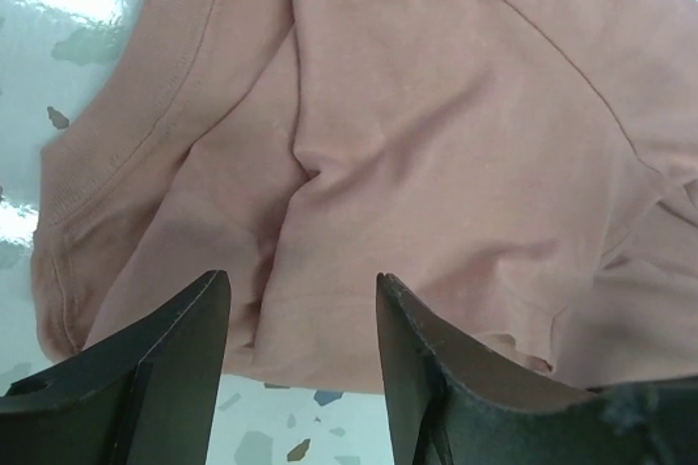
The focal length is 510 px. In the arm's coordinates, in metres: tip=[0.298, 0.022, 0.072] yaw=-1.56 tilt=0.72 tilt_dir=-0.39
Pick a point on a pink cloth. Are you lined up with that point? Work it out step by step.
Pink cloth: at (427, 81)
Going straight down, the gripper lands at: (255, 229)
Gap right in the picture ≈ 0.077 m
Gap up in the picture ≈ 0.059 m
Picture right, in the arm's axes = (cos(yaw), sin(yaw)) = (cos(-1.56), sin(-1.56)) = (0.011, -1.000)
Picture up, in the arm's axes = (-sin(yaw), cos(yaw)) = (1.000, 0.011)
Move = gap right × picture right + gap up × picture up = 0.077 × (0.011, -1.000) + 0.059 × (1.000, 0.011) = (0.060, -0.076) m
Goal = tip + move = (0.298, 0.022) + (0.060, -0.076) = (0.358, -0.054) m
Length of the move = √(0.060² + (-0.076)²) = 0.097 m
Lined up (within 0.02 m)? 0.097 ≥ 0.02, so no
